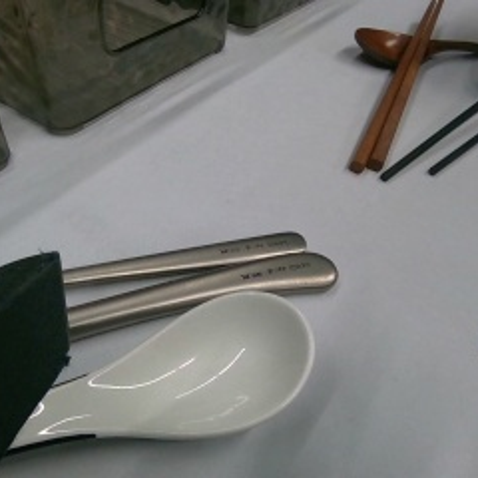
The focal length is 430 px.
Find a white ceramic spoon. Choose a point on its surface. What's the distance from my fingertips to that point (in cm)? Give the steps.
Where the fingertips would meet: pixel (273, 267), depth ≈ 11.4 cm
White ceramic spoon: pixel (214, 373), depth ≈ 13.5 cm
Ahead = object depth − fingertip depth = 13.5 − 11.4 = 2.1 cm
Right of the fingertips ≈ -1.7 cm
Down from the fingertips ≈ 3.4 cm
Total distance = √(ahead² + right² + down²) = √(2.1² + (-1.7)² + 3.4²) = 4.3 cm
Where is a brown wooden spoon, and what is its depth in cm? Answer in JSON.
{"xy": [381, 44], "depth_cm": 30.3}
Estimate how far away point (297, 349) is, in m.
0.13
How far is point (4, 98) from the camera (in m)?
0.23
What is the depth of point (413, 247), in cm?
19.6
